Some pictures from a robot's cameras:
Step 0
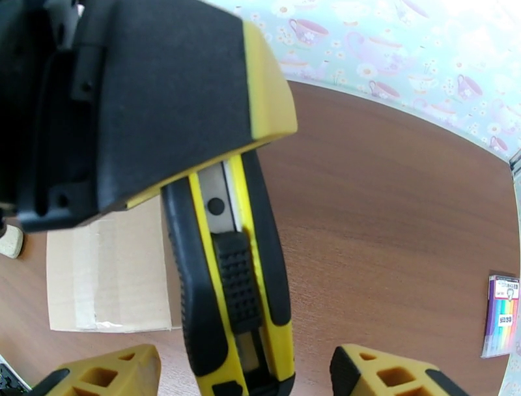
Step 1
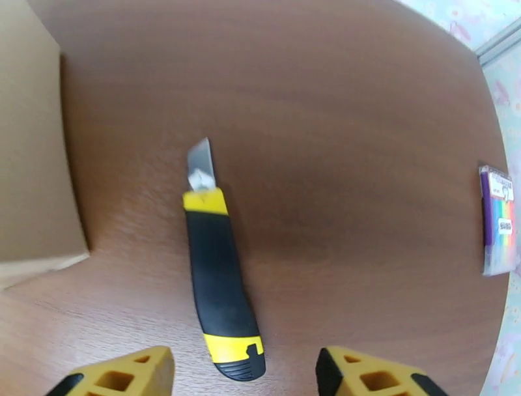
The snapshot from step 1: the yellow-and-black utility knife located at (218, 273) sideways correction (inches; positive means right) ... -1
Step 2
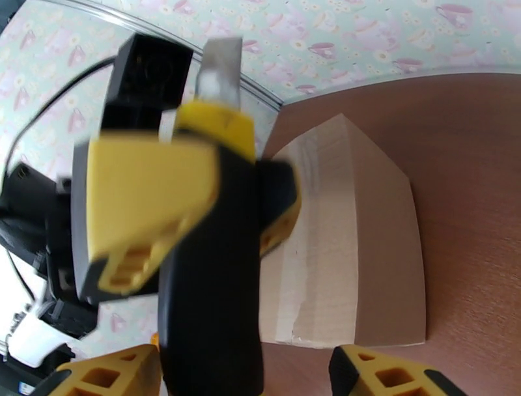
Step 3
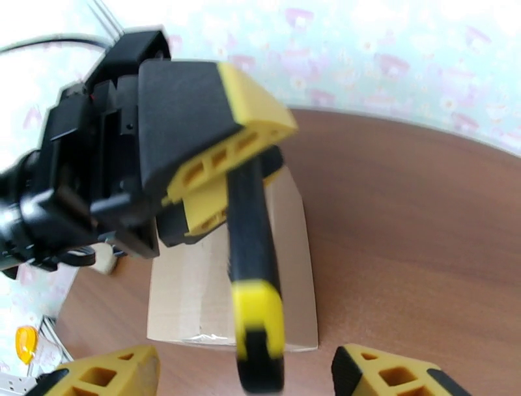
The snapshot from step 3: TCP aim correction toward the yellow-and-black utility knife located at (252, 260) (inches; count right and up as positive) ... [+0, +1]
